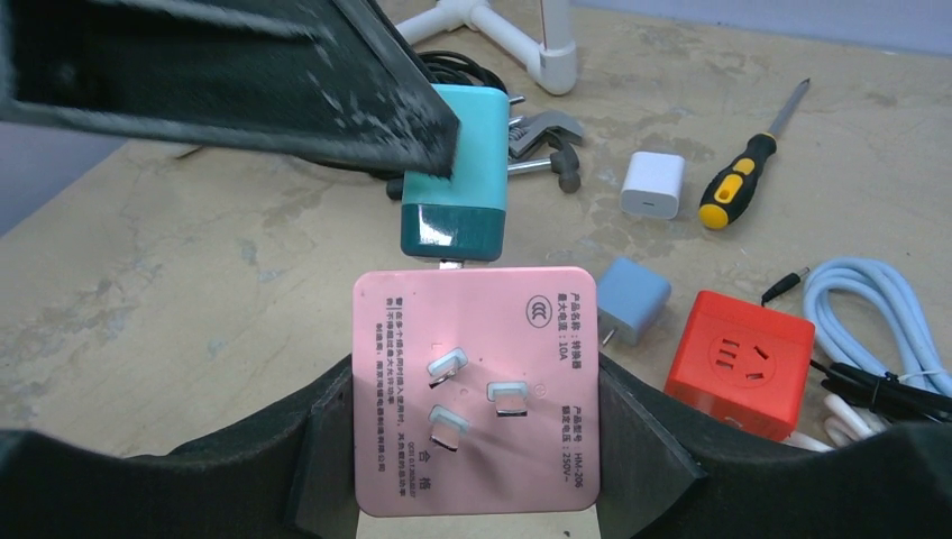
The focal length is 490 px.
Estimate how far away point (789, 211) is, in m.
0.354
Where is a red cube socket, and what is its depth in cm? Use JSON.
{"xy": [742, 359], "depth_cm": 24.0}
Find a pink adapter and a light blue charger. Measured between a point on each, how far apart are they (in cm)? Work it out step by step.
Pink adapter: pixel (477, 337), depth ≈ 11.5 cm
Light blue charger: pixel (454, 208), depth ≈ 12.0 cm
Difference across the image ≈ 3.2 cm
Depth difference = 12.0 − 11.5 = 0.5 cm
Total distance = √(difference across the image² + depth difference²) = √(3.2² + 0.5²) = 3.2 cm
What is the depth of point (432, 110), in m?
0.097
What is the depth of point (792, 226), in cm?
34.6
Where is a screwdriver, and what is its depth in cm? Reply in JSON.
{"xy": [729, 193], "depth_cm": 33.6}
